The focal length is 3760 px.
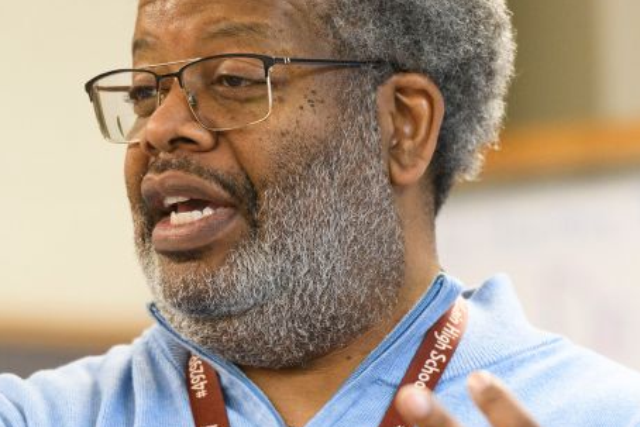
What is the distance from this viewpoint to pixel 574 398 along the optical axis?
2.67 m

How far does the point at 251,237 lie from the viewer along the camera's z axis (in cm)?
279

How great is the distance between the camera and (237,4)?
9.28 feet

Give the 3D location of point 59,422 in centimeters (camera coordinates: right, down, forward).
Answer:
(-19, 15, 275)

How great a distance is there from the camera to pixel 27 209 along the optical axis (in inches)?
230

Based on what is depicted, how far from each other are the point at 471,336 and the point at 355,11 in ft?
0.91

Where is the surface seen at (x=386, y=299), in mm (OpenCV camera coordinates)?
(52, 67, 2920)

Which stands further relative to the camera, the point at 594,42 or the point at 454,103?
the point at 594,42

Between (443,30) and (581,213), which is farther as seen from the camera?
(581,213)

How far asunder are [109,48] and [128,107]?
2933 millimetres

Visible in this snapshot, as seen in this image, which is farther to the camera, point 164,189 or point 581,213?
point 581,213

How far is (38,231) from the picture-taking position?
19.1 feet

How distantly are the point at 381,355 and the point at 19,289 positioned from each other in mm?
3079

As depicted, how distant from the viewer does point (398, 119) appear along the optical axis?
303 centimetres

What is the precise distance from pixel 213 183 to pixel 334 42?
18 cm

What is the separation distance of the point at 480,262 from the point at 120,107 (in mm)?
2760

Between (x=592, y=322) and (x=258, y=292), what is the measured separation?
9.17 feet

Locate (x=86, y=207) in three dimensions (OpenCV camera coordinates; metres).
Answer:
(-0.36, -0.01, 5.86)

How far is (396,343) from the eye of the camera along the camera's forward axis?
2.80 meters

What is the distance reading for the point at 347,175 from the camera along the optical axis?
114 inches

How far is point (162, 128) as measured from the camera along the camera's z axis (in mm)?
2746
